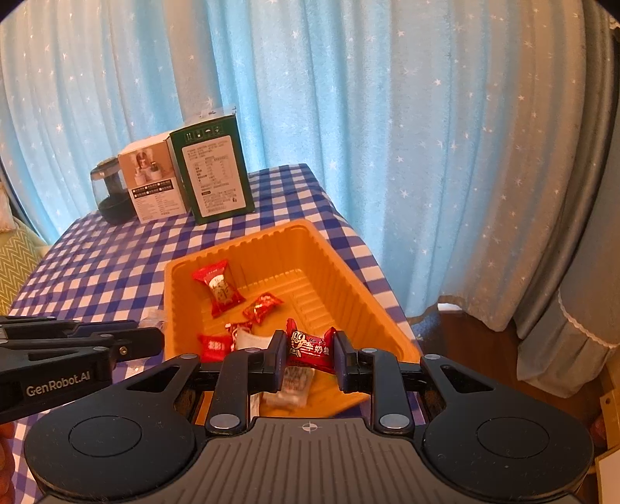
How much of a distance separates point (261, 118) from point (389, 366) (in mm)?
791

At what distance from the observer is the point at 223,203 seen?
1.811 feet

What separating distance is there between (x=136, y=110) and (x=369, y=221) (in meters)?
0.863

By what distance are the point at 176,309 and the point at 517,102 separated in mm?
1027

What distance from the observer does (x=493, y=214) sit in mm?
894

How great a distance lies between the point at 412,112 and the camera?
0.671 m

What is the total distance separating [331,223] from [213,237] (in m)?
0.219

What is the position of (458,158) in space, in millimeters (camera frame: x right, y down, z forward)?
(454, -332, 749)

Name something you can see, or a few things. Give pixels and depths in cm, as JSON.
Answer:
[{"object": "green box", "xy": [215, 175], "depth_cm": 51.2}, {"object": "large red packet", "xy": [218, 288], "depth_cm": 36.5}, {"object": "white box", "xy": [153, 186], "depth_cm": 57.5}, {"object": "small red candy", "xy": [263, 306], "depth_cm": 35.6}, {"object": "orange plastic tray", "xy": [333, 268], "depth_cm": 33.7}, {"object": "red candy packet", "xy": [311, 347], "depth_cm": 13.3}]

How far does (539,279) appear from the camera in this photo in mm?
898

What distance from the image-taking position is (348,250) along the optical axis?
0.451 metres

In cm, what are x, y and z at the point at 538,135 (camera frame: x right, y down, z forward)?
(73.0, -42.2, 63.1)

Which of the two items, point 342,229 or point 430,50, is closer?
point 342,229

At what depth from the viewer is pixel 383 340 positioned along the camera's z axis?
10.20 inches

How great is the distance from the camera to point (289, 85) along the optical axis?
0.649m

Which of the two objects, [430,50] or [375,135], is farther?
[375,135]

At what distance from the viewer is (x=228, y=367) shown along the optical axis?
0.270 feet

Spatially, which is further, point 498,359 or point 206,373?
point 498,359
